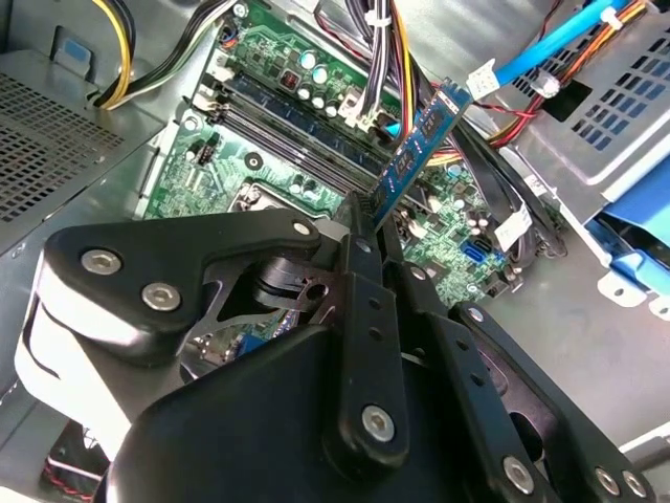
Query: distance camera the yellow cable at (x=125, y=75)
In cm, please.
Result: around 21.0 cm
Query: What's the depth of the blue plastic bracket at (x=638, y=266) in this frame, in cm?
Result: around 12.1 cm
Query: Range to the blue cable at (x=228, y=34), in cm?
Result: around 21.8 cm
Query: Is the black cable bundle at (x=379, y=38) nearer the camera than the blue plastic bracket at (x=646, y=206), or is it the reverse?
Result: the blue plastic bracket
